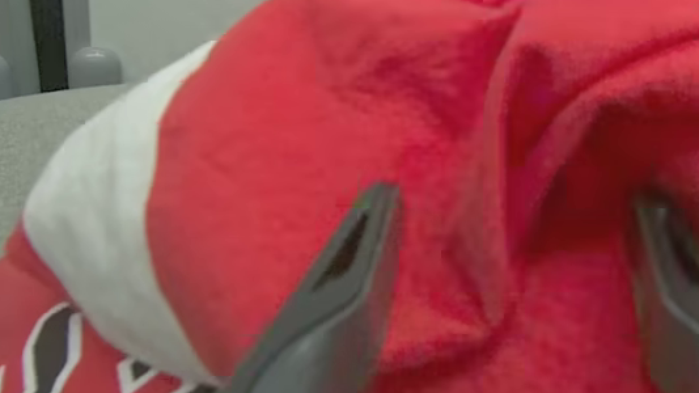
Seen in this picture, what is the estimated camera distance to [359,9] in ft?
0.40

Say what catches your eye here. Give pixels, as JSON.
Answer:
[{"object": "clothing", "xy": [526, 138]}]

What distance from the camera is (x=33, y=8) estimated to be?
22.73 inches

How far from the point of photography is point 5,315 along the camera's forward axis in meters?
0.17

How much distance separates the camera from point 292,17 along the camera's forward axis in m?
0.13
